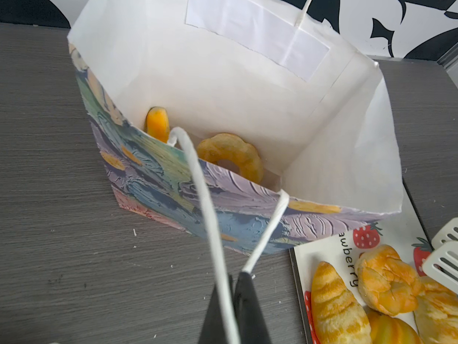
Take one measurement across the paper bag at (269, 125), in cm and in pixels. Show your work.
Actual span ≈ 21.8 cm
Opposite edges: (70, 52), (400, 174)
Span in pixels = √((400 − 70)² + (174 − 52)²) = 352 px
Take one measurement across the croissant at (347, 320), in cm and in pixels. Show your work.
Actual span ≈ 6.8 cm
Opposite edges: (313, 326), (367, 317)
Span in pixels = √((367 − 313)² + (326 − 317)²) = 55 px
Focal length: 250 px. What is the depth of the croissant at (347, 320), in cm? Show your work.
Distance from the camera = focal length × actual span / span in pixels = 250 × 6.8 / 55 = 30.9 cm
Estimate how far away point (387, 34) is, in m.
0.655
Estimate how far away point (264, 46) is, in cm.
23.9
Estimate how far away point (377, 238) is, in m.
0.425
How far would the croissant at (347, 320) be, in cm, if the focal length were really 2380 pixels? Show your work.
Distance from the camera = focal length × actual span / span in pixels = 2380 × 6.8 / 55 = 294.3 cm
